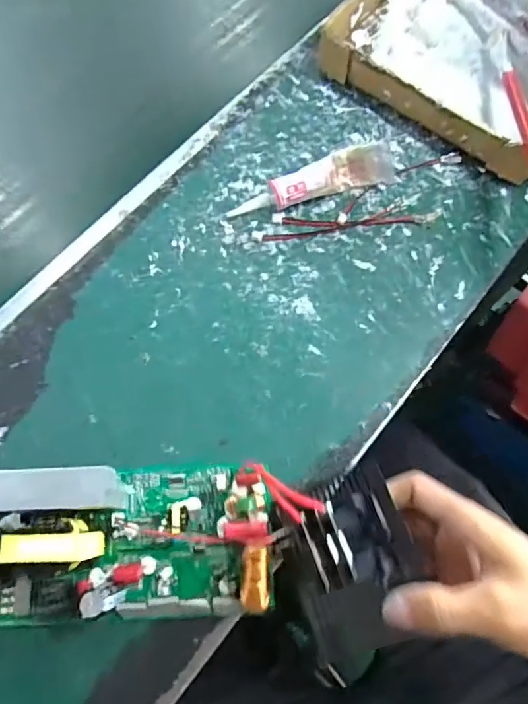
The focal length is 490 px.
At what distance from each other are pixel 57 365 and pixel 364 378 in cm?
23.6

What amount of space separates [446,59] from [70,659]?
1.972ft

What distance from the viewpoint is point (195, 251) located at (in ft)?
1.34

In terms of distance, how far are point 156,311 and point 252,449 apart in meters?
0.13

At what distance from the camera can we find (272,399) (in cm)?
36.7

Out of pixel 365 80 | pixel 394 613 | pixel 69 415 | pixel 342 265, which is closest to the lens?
pixel 394 613

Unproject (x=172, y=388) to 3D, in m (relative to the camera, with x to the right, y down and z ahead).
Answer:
(-0.069, 0.028, 0.372)

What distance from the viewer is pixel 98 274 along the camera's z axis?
0.40 metres

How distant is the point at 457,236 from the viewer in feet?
1.38

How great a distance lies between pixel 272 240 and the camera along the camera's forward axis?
413 mm

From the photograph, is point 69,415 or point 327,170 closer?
point 69,415

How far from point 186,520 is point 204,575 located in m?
0.04

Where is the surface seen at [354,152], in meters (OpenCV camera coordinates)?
(0.076, -0.166, 0.411)

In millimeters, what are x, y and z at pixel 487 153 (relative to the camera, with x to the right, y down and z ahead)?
(198, -176, 436)

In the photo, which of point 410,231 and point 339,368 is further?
point 410,231

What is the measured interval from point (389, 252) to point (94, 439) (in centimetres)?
27.7

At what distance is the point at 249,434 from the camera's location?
358 mm

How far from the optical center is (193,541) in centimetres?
33.2

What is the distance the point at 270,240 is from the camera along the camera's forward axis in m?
0.41

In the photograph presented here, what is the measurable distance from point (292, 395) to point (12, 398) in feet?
0.69

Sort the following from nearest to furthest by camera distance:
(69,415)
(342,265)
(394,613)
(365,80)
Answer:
(394,613) < (69,415) < (342,265) < (365,80)

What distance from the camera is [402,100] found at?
45.4 centimetres

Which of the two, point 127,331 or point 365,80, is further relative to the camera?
point 365,80
